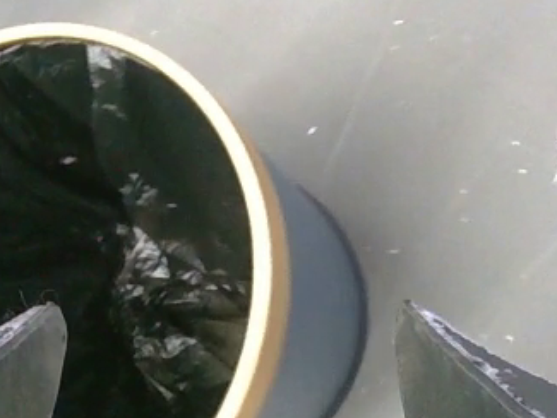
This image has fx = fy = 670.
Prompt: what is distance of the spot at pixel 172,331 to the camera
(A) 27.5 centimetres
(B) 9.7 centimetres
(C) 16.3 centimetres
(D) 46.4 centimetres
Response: D

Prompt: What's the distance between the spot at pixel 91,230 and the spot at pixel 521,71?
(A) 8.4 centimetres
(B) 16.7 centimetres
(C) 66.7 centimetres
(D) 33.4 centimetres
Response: D

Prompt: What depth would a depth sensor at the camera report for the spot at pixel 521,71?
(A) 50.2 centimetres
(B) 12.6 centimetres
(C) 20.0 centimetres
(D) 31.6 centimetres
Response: A

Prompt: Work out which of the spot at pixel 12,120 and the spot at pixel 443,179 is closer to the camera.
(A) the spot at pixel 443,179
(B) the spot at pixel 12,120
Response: B

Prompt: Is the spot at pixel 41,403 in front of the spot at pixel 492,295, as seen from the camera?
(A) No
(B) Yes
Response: B

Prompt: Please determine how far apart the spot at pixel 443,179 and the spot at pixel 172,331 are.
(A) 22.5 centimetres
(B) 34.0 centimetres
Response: A

